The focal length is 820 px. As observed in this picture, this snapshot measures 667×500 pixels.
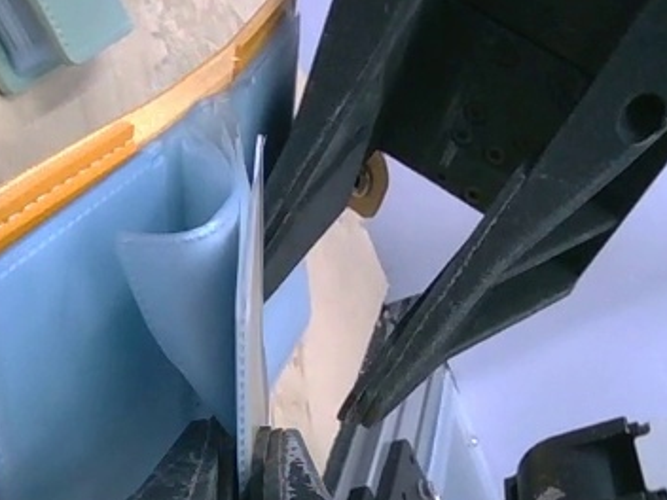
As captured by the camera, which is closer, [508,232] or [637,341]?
[508,232]

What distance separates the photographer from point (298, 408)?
0.419 m

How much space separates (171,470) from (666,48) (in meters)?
0.119

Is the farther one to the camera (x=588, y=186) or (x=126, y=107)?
(x=126, y=107)

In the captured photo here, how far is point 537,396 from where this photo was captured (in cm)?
72.1

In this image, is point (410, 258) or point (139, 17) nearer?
point (139, 17)

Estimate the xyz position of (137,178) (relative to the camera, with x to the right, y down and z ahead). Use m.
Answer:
(-0.032, -0.011, 0.133)

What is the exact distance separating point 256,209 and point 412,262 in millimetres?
554

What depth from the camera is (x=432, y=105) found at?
21.3 centimetres

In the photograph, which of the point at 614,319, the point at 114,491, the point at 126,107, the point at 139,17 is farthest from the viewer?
the point at 614,319

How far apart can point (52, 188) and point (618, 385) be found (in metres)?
0.656

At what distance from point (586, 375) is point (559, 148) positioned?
580 mm

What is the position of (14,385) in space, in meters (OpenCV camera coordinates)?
(-0.046, 0.020, 0.115)

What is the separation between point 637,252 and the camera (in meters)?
0.659

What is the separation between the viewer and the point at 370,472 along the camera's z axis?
0.482 metres

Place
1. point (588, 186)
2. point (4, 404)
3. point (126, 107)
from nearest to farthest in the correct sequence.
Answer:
point (4, 404), point (588, 186), point (126, 107)

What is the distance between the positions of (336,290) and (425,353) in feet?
1.200

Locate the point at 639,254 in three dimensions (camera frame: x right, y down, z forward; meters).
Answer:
(0.240, 0.005, 0.659)

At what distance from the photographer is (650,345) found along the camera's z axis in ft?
2.240

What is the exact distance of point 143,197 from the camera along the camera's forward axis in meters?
0.134

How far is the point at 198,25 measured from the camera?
445 millimetres

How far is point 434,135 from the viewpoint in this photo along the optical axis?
218 mm

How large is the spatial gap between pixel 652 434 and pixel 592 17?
277 millimetres
